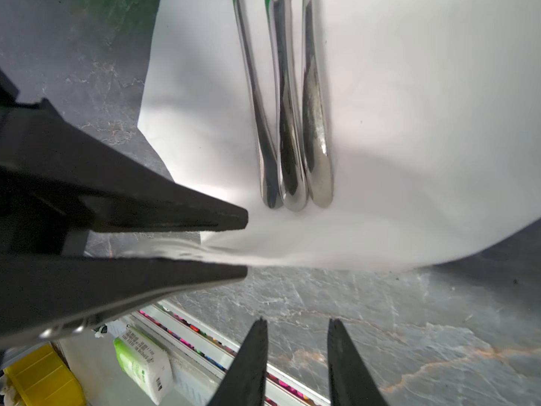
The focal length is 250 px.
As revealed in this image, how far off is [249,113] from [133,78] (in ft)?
0.38

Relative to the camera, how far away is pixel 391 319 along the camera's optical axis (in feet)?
0.42

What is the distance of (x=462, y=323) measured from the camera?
0.356ft

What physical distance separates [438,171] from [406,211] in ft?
0.07

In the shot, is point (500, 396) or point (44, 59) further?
point (44, 59)

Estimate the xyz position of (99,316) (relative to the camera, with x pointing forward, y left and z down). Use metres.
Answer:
(0.102, 0.062, 0.039)

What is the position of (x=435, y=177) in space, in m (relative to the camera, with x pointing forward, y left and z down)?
(0.096, -0.067, -0.010)

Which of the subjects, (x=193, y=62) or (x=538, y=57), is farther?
(x=193, y=62)

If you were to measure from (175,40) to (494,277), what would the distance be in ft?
0.67

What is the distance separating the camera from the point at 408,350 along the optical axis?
0.13 metres

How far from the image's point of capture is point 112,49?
0.20m

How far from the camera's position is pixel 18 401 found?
661 millimetres

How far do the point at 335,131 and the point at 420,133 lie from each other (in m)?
0.04

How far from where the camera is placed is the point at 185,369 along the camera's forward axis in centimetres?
29.8

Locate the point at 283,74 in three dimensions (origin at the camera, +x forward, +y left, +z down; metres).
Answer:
(0.120, -0.007, -0.059)

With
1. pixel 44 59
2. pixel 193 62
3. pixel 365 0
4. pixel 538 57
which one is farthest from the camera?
pixel 44 59

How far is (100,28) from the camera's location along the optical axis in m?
0.20

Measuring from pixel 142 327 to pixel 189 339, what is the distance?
3.84 inches

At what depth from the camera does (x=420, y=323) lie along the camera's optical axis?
0.12 metres

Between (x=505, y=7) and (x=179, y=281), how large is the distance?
139mm

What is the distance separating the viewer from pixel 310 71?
11.2 centimetres

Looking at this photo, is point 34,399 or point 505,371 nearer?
point 505,371

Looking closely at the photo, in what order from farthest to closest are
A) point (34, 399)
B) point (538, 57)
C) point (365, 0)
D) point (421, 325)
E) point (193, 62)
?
point (34, 399), point (193, 62), point (421, 325), point (365, 0), point (538, 57)
